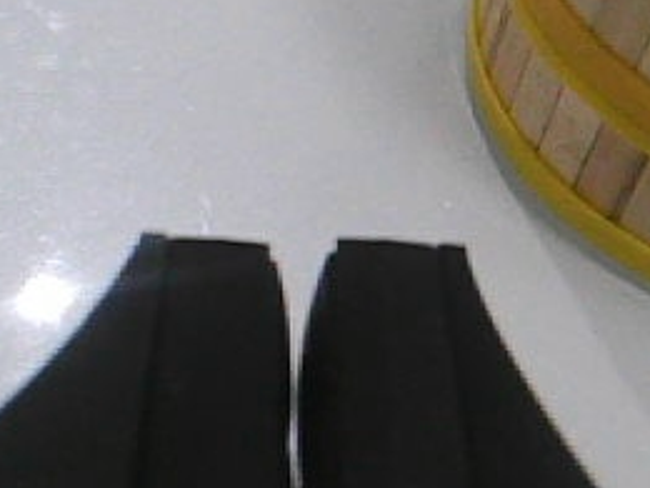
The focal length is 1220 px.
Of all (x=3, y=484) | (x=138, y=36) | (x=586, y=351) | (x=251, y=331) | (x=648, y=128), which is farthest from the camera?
(x=138, y=36)

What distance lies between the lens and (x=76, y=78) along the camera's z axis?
1.421 feet

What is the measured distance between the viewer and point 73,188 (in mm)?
406

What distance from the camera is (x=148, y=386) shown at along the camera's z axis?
93 mm

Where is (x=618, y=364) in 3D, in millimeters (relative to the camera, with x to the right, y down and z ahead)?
(92, 37, 397)

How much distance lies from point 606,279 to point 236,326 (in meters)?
0.328

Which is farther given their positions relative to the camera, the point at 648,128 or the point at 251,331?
the point at 648,128

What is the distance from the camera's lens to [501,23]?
41.9cm

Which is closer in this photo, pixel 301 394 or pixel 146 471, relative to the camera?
pixel 146 471

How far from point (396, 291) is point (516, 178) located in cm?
33.2

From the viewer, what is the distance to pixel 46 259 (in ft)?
1.280

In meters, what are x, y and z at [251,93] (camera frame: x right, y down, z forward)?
(-0.027, -0.054, 0.439)

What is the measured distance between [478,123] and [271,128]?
7.6cm

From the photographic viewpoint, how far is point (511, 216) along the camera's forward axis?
0.423 meters

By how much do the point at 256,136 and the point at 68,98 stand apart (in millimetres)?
67

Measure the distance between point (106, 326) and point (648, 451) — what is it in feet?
1.015

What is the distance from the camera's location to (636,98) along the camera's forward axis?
0.366 meters

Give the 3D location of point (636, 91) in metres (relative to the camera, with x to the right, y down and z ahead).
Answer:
(0.092, -0.045, 0.364)

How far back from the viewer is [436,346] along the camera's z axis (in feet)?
0.330

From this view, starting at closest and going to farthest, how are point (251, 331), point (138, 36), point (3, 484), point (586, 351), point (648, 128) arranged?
point (3, 484)
point (251, 331)
point (648, 128)
point (586, 351)
point (138, 36)

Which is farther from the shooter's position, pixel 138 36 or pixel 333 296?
pixel 138 36

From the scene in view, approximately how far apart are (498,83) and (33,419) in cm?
35.9

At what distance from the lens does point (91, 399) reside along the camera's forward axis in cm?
8.9
